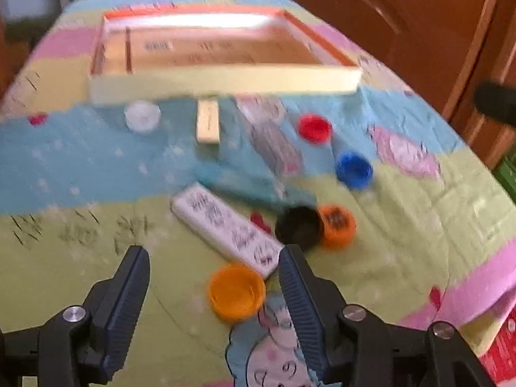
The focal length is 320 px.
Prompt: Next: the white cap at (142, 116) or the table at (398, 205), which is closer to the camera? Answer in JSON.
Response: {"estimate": "table"}

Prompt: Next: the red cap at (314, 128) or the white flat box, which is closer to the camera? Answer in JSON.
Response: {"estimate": "white flat box"}

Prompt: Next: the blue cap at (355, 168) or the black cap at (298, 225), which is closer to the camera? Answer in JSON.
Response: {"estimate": "black cap"}

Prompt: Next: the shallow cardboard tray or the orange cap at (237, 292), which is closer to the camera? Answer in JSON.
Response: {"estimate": "orange cap"}

